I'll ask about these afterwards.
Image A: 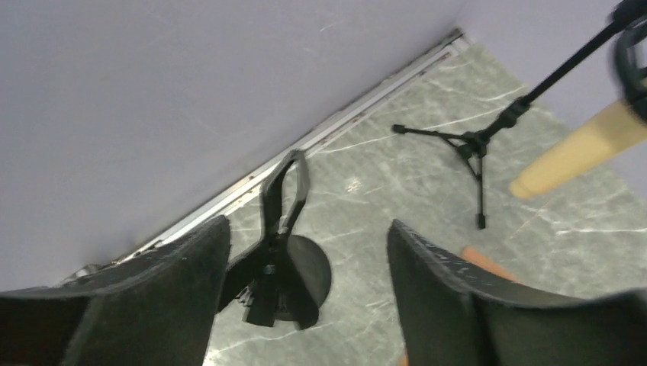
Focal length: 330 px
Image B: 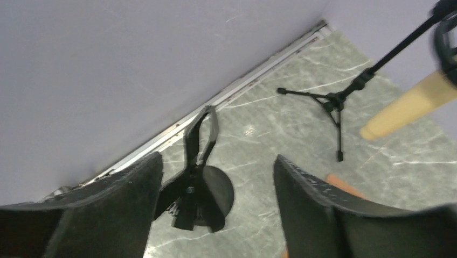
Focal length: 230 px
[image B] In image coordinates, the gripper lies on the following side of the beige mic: left.
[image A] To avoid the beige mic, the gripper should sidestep left.
